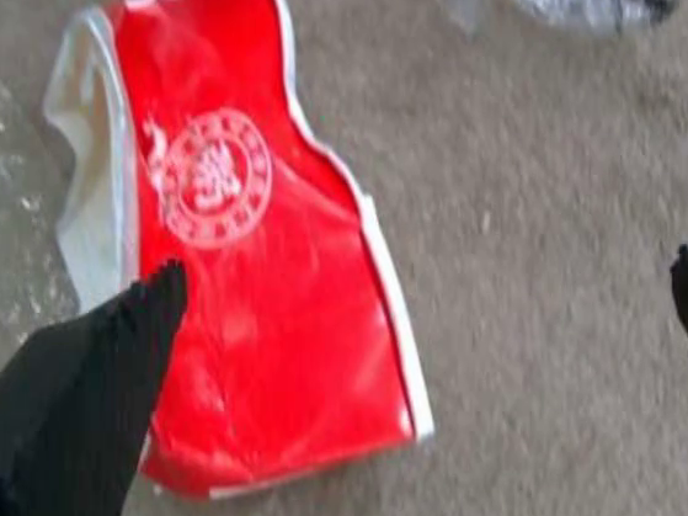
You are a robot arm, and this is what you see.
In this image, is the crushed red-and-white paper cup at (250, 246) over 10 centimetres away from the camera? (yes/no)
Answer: yes
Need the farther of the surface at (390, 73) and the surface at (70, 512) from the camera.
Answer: The surface at (390, 73) is farther.
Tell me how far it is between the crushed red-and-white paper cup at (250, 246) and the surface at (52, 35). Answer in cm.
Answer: Estimated: 13.0 centimetres.
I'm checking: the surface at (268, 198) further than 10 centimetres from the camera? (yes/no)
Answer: yes
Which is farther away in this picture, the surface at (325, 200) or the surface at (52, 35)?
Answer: That would be the surface at (52, 35).
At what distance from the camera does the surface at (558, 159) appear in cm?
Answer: 26.4 centimetres.
